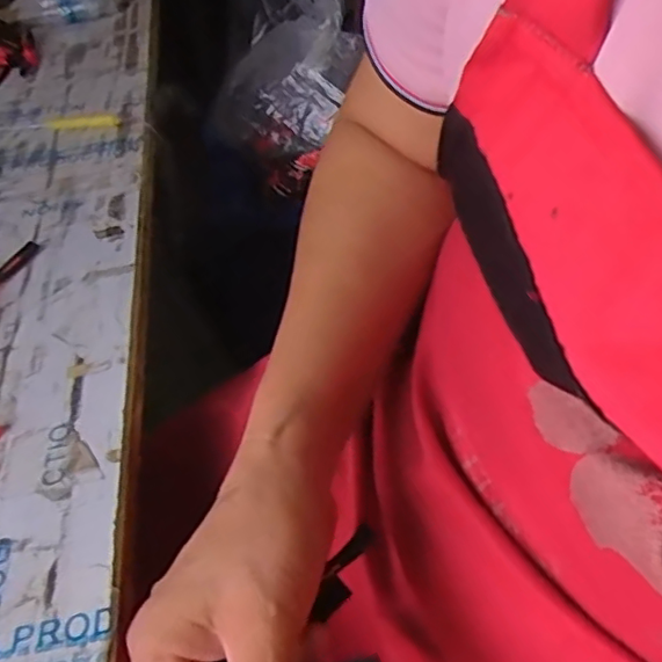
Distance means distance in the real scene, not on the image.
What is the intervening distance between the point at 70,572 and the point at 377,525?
161mm

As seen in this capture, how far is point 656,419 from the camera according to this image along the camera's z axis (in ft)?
0.551

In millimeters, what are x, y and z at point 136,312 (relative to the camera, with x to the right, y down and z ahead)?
(-139, -14, 482)

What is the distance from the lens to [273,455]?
27.6 centimetres

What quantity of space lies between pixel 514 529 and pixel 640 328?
133 mm

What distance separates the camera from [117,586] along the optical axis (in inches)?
13.76

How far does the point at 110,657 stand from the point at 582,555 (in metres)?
0.224

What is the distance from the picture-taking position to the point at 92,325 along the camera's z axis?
0.478m

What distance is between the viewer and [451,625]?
0.304 metres

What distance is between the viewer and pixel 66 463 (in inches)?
15.87

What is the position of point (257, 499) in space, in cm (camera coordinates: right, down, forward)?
(-2.8, 6.5, 26.2)

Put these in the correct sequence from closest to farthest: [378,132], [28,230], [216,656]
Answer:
[216,656] → [378,132] → [28,230]

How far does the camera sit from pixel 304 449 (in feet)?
0.924

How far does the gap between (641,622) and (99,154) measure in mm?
584

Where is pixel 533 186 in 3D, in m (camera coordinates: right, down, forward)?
(0.062, -0.044, 0.200)

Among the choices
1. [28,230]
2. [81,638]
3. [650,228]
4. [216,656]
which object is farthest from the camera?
[28,230]

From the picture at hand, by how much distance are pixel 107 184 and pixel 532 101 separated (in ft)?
1.574

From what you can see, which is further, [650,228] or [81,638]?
[81,638]

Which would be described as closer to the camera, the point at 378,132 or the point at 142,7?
the point at 378,132

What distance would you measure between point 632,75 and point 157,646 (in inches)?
9.45

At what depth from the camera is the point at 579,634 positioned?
10.12 inches

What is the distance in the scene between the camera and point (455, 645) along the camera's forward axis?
305 millimetres

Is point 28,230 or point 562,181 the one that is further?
point 28,230
